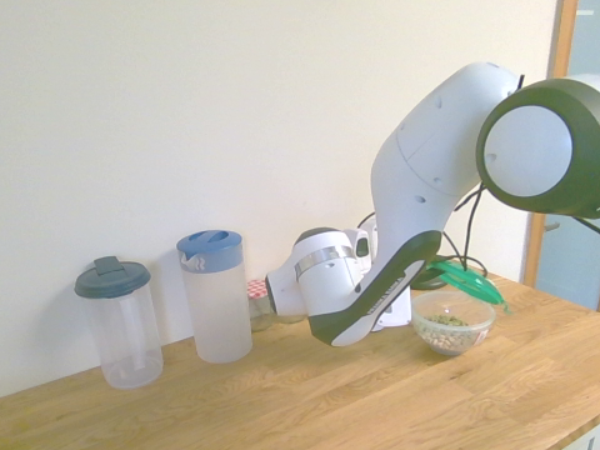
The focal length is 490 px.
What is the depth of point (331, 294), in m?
0.70
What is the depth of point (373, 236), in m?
0.83
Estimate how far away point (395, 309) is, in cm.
88.2
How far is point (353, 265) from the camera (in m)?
0.72
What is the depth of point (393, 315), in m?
0.88
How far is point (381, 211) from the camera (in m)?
0.57
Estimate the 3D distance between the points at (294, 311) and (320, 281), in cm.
11.4
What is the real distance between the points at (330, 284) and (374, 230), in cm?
17.6
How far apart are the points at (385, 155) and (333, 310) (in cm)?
23.4
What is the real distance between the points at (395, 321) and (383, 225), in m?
0.35
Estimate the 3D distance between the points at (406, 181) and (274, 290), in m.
0.32
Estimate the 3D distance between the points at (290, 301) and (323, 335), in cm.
10.4
